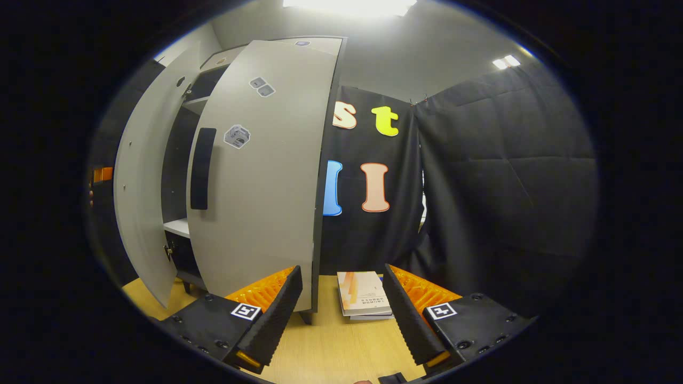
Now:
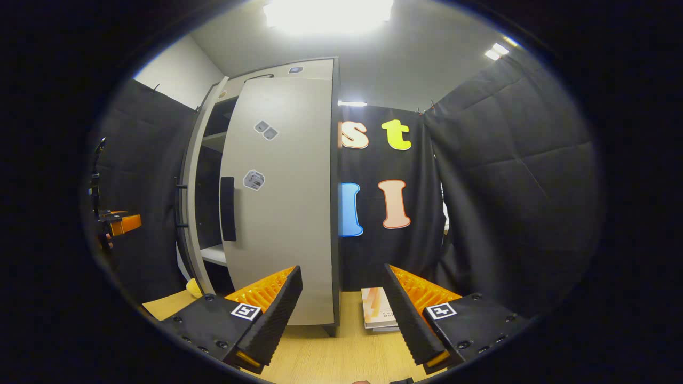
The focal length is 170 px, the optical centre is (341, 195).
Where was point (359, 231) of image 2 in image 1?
[338, 211]
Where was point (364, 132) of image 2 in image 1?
[353, 114]
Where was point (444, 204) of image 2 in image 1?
[423, 193]
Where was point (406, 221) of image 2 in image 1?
[386, 205]
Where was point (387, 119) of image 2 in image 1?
[377, 105]
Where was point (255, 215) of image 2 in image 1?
[233, 179]
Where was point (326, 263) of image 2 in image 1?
[307, 238]
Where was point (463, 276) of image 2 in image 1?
[438, 267]
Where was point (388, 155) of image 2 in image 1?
[374, 139]
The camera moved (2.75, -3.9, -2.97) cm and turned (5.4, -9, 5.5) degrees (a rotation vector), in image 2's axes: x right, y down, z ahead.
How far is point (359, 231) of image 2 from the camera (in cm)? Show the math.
Same point in image 1: (338, 211)
Lens distortion: small
With the camera's turn undone = (338, 211) rotated by (-5.4, 9, -5.5) degrees = (367, 227)
Parallax in x = 367 - 359 = 8 px, too small to triangulate
Depth: about 80.9 cm
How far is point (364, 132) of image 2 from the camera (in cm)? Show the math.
Same point in image 1: (353, 114)
Lens distortion: too large to triangulate
Depth: about 96.6 cm
